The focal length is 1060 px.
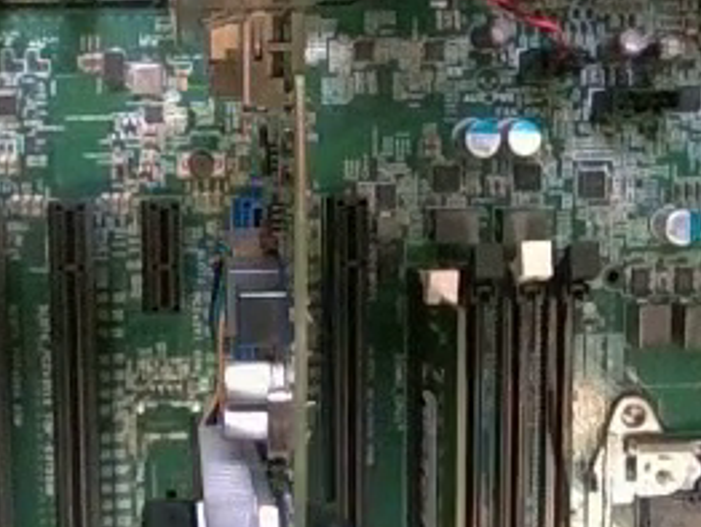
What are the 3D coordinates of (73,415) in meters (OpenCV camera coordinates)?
(-0.062, 0.034, 0.231)

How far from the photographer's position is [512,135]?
237mm

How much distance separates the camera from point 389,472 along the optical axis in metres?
0.251

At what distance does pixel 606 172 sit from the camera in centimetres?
25.1

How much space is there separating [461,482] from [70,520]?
8.9cm

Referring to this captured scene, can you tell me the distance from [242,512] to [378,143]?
0.121 metres

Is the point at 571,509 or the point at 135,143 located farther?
the point at 571,509

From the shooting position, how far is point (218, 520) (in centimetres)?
13.6

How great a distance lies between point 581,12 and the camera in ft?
0.800

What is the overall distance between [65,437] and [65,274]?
0.123 ft

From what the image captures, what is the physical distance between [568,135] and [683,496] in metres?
0.088

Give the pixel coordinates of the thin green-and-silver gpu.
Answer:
(247, 362)

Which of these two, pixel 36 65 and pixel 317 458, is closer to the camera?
pixel 36 65

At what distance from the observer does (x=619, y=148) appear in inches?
9.90

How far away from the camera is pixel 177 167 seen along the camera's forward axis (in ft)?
0.768

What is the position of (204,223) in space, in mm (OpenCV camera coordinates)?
(-33, -9, 237)

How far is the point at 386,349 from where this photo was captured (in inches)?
9.75
